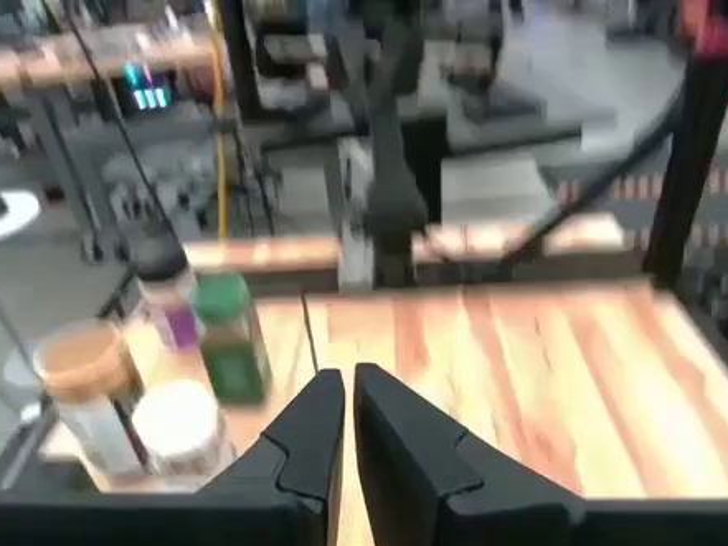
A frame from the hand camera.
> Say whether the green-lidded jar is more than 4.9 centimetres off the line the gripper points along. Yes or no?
yes
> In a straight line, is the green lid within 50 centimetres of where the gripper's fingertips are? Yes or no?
yes
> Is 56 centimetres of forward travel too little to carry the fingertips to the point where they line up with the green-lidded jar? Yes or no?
no
